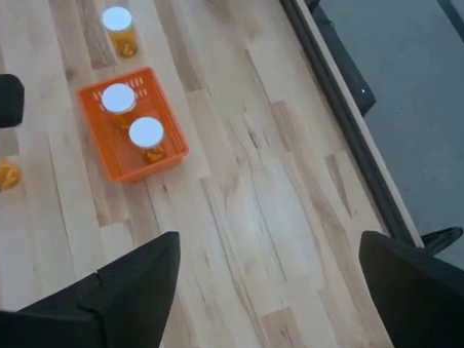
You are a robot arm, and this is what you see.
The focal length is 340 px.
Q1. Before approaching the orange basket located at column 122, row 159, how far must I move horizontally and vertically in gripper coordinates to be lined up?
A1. Left 18.6 cm; down 8.2 cm.

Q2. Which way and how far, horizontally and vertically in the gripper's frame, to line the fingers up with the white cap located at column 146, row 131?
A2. Left 13.4 cm; down 3.2 cm.

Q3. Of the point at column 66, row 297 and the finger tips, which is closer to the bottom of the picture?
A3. The point at column 66, row 297.

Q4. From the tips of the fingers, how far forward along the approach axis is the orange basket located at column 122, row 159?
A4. 38.8 cm.

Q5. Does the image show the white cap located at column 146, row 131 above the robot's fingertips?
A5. Yes.

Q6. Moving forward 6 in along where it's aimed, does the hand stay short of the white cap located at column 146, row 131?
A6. Yes.

